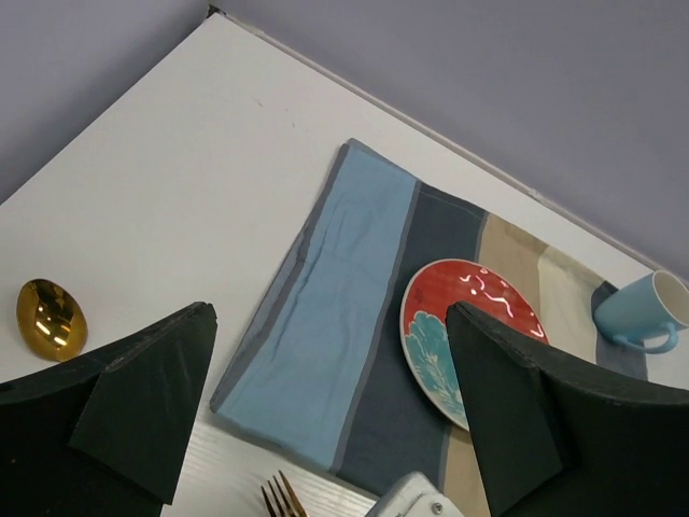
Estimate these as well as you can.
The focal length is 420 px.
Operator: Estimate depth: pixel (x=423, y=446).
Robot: About 40.8 cm.
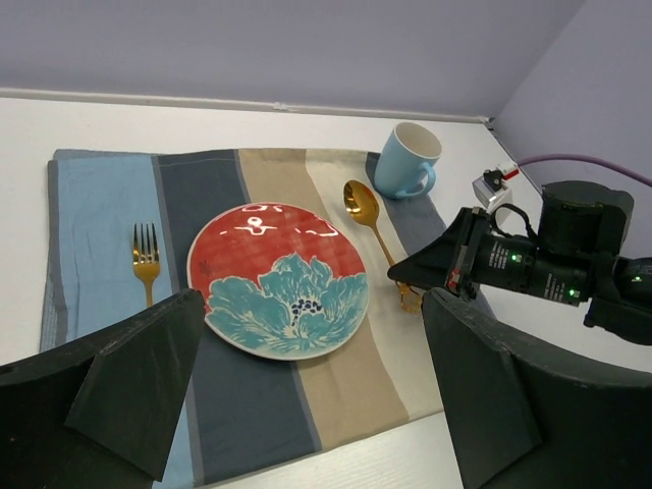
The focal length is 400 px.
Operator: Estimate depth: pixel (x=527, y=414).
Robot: About 7.4 cm.
